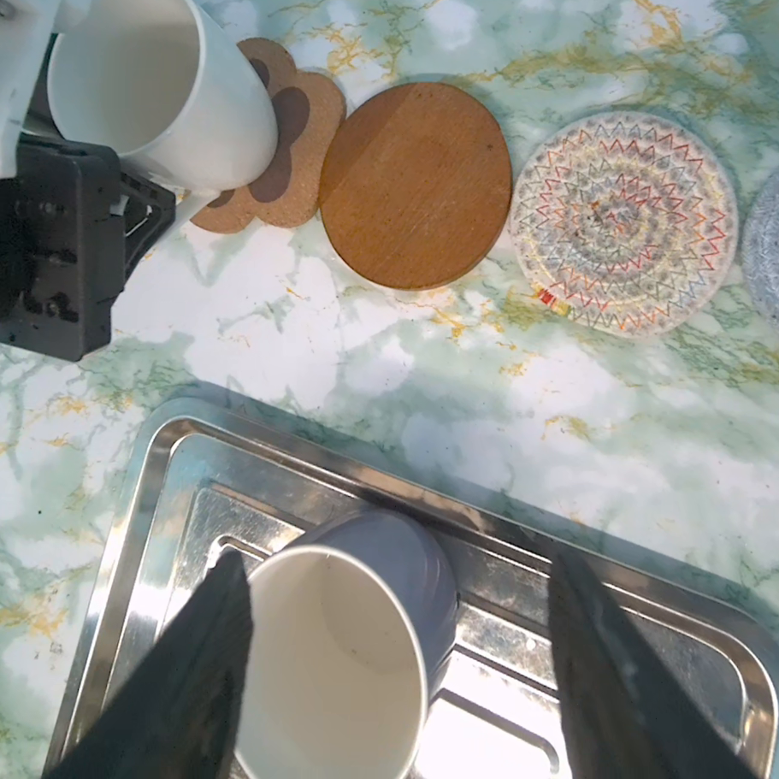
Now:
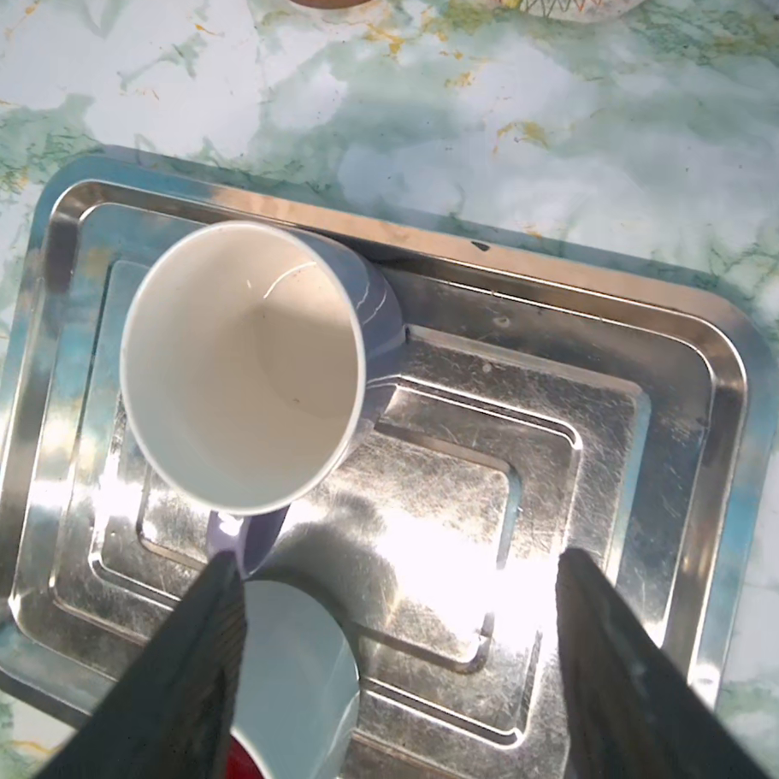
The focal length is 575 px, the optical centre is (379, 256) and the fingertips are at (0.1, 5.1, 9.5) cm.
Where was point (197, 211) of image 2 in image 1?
[274, 456]
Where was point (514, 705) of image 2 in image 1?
out of view
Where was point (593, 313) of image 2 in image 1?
[631, 608]
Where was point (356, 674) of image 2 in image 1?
out of view
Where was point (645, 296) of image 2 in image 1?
[678, 604]
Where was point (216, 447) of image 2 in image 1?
[282, 703]
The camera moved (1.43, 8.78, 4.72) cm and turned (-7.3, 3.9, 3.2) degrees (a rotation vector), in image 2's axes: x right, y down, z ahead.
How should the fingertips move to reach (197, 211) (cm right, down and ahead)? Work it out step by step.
In image 1: (274, 456)
Lens distortion: small, but non-square pixels can throw off triangulation
Depth by eye ≈ 28.1 cm
Right of the camera = (x − centre x) × depth / focal length = (197 − 379) × 28.1 / 575 = -8.9 cm
Down from the camera = (y − centre y) × depth / focal length = (211 − 256) × 28.1 / 575 = -2.2 cm
Offset = (right, down, depth) − fingertips = (-8.9, -2.2, 28.1) − (0.1, 5.1, 9.5) = (-9.0, -7.3, 18.6) cm
Between the fingers? no
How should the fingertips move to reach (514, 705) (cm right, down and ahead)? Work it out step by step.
In image 1: out of view, so can't triangulate
Depth by eye ≈ 24.4 cm
Right of the camera ≈ 5.7 cm
Down from the camera ≈ 17.8 cm
Offset = (right, down, depth) − fingertips = (5.7, 17.8, 24.4) − (0.1, 5.1, 9.5) = (5.6, 12.7, 14.9) cm
Between the fingers? no
